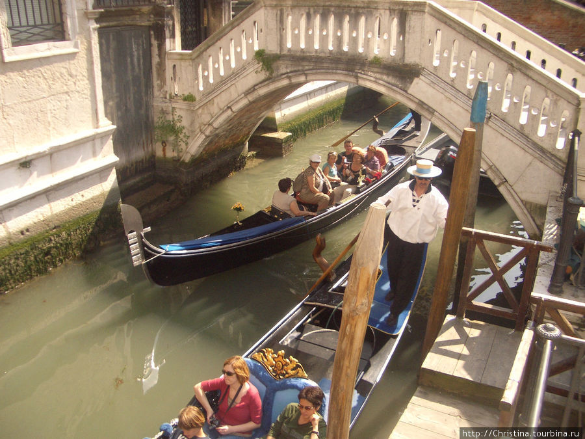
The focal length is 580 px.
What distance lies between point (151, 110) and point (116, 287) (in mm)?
2195

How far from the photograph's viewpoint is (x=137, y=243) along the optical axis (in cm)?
407

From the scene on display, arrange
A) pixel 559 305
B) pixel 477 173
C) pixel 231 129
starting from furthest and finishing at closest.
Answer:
pixel 231 129
pixel 477 173
pixel 559 305

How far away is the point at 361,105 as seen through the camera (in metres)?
10.4

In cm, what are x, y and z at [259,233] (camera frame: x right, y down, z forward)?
(-28, 11, 486)

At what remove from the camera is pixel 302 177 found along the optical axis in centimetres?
522

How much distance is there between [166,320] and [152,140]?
2535mm

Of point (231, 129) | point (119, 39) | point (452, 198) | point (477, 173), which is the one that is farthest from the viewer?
point (231, 129)

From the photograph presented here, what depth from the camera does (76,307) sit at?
14.6 feet

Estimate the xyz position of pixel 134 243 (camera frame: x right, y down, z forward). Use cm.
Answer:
(-110, 17, 407)

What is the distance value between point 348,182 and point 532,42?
220 cm

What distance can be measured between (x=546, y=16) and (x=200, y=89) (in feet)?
14.7

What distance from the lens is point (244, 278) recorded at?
492cm

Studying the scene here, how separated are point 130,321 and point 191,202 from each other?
221 centimetres

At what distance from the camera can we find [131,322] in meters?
4.35

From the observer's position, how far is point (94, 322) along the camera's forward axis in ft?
14.2

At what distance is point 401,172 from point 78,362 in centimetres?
397

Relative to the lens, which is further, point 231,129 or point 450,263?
point 231,129

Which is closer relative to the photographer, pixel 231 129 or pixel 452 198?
pixel 452 198

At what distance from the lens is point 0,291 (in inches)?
172

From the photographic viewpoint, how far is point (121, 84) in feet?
18.3

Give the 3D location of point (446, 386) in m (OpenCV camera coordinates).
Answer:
(0.80, 0.87, 3.03)

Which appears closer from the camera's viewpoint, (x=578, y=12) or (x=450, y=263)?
(x=450, y=263)
